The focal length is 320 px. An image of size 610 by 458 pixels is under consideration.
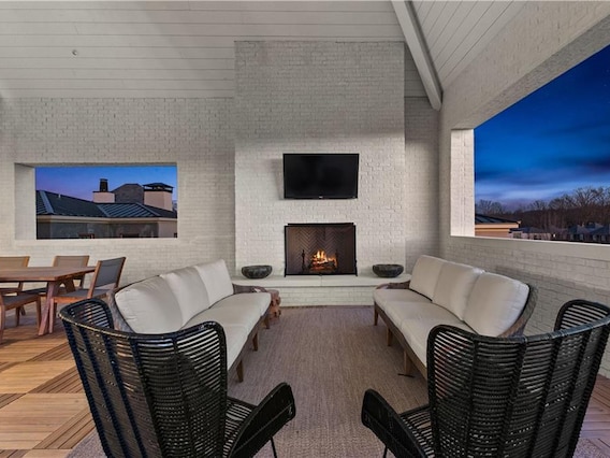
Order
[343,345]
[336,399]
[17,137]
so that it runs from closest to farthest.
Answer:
[336,399] < [343,345] < [17,137]

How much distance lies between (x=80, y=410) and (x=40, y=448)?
365mm

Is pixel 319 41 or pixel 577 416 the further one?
pixel 319 41

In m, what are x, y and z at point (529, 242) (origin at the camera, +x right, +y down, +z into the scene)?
(2.33, 0.14, 3.16)

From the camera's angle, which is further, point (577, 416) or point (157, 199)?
point (157, 199)

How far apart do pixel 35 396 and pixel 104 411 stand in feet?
6.24

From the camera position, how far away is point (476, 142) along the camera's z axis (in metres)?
5.12

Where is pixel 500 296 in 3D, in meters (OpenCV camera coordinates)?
(1.22, 0.42, 1.91)

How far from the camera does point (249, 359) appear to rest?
2.86 metres

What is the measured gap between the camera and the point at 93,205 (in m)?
6.09

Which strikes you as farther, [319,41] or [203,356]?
[319,41]

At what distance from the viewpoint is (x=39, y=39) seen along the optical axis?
4875 mm

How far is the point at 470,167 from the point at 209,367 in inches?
203

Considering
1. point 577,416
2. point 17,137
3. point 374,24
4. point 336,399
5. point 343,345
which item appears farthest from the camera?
point 17,137

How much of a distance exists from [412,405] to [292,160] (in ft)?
12.1

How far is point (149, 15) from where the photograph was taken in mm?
4517

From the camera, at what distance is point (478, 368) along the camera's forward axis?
872 mm

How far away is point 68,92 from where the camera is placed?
18.3ft

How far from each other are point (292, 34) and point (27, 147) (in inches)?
195

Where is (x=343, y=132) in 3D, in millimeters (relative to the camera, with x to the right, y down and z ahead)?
(605, -1507, 4916)

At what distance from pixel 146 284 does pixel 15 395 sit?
133cm

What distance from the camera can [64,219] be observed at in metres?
6.03

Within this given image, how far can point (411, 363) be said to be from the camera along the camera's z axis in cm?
252
